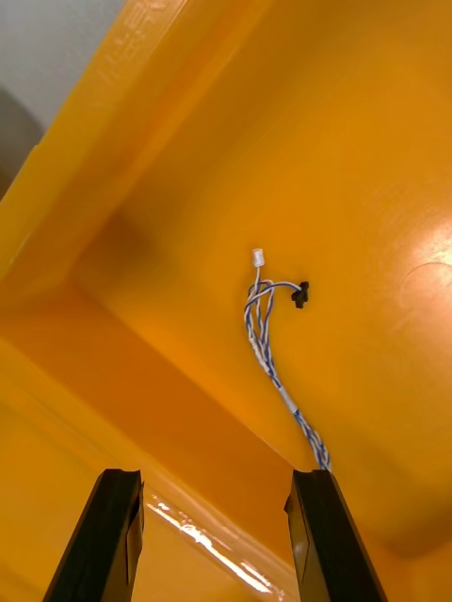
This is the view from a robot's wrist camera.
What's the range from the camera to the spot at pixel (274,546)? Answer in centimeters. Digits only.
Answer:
18.9
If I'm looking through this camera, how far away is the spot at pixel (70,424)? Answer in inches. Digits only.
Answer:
6.9
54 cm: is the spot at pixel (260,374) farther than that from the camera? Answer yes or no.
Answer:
no
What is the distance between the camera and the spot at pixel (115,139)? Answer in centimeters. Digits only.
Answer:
14.1
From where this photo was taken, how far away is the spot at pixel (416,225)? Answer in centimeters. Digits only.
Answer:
18.2
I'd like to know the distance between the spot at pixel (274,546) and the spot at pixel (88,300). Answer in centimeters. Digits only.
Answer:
16.8
